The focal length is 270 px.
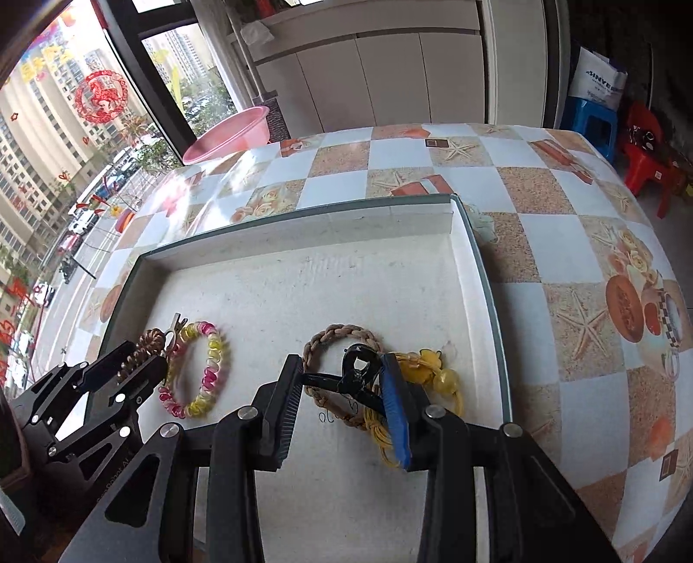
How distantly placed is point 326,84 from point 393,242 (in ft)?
4.243

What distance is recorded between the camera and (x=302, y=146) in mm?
305

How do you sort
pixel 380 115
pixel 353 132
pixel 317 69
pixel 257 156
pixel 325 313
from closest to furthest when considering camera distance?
pixel 325 313
pixel 353 132
pixel 257 156
pixel 317 69
pixel 380 115

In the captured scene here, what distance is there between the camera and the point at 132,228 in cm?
31.6

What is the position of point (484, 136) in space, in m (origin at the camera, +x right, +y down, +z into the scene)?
(0.167, -0.183, 0.233)

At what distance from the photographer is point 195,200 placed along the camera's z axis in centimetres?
30.2

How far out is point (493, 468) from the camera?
0.184 ft

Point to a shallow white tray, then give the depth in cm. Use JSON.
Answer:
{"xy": [269, 277], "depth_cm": 19.1}

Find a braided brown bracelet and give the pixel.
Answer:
(336, 334)

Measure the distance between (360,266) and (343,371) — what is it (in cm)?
7.8

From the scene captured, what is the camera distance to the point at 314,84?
1.000m

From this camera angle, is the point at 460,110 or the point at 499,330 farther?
the point at 460,110

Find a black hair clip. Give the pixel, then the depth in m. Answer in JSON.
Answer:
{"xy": [355, 377], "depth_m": 0.117}

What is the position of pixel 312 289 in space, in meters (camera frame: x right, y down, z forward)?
(-0.018, -0.004, 0.175)

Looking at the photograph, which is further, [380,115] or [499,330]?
[380,115]

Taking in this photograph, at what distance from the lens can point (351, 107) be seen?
110.7 centimetres

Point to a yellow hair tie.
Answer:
[438, 381]

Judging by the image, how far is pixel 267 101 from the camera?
39.31 inches

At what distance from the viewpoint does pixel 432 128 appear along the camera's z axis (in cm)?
26.2

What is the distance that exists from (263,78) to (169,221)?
1.208m

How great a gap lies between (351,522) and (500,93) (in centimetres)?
137.8

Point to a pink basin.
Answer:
(230, 134)
